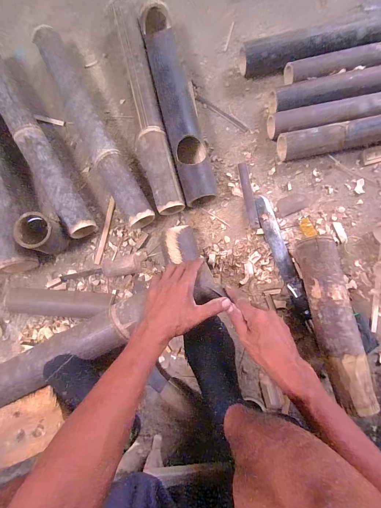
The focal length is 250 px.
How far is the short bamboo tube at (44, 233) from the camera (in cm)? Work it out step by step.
Edge pixels: (13, 235), (65, 236)
Actual size ≈ 11.5 cm
Size in pixels = √((65 − 13)² + (236 − 235)²) = 52 px
Distance = focal length × actual size ÷ size in pixels = 250 × 11.5 ÷ 52 = 55.3 cm
